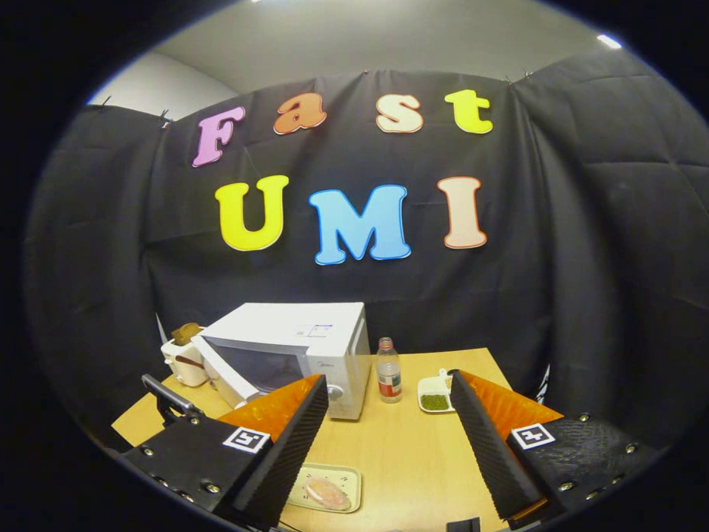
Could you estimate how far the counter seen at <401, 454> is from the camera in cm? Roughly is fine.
Along the camera's viewing axis, the counter seen at <401, 454> is 36 centimetres out.
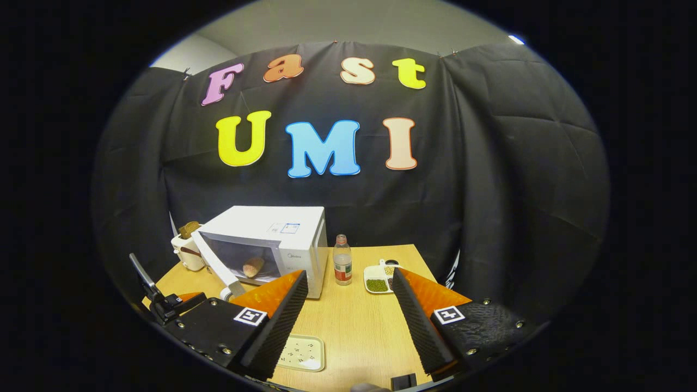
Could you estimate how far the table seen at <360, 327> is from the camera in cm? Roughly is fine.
Along the camera's viewing axis, the table seen at <360, 327> is 35 centimetres out.
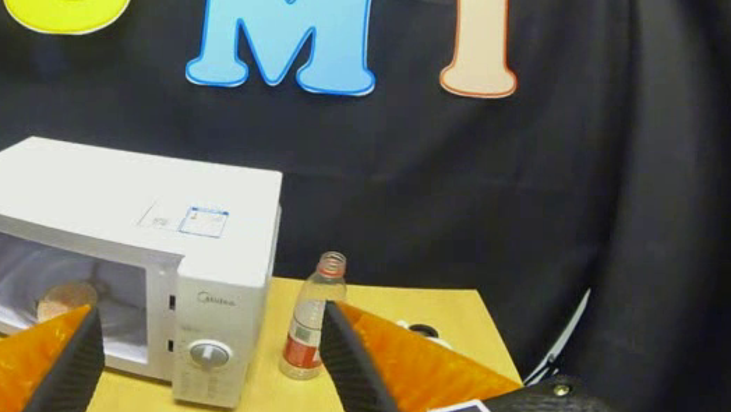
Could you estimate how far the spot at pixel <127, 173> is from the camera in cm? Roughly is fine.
Along the camera's viewing axis, the spot at pixel <127, 173> is 50 centimetres out.
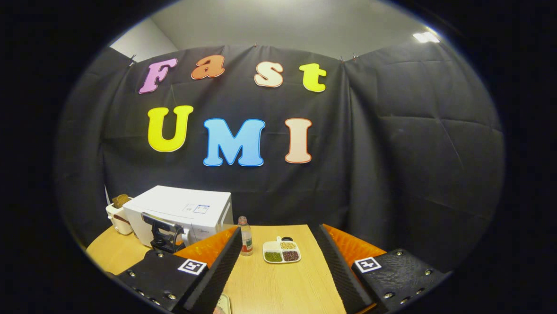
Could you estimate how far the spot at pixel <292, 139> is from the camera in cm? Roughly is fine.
Along the camera's viewing axis, the spot at pixel <292, 139> is 87 centimetres out.
